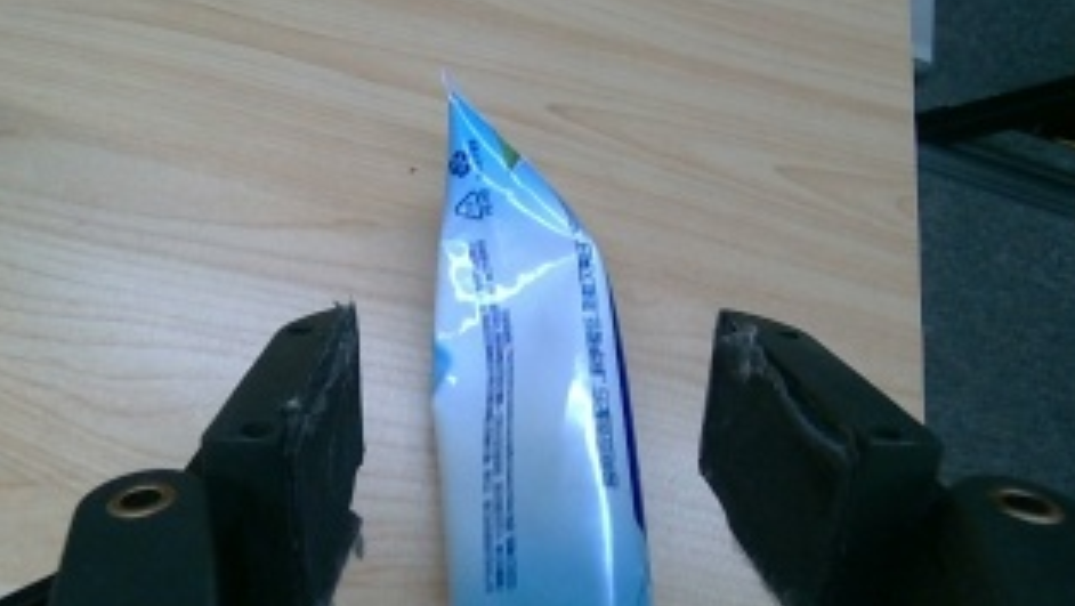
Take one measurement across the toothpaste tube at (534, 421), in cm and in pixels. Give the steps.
Physical size ≈ 4.4 cm
Opposite edges: (438, 430), (629, 414)
Size in pixels = √((629 - 438)² + (430 - 414)²) = 192 px
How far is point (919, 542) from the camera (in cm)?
7.1
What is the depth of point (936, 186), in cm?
107.1
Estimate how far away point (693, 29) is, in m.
0.266
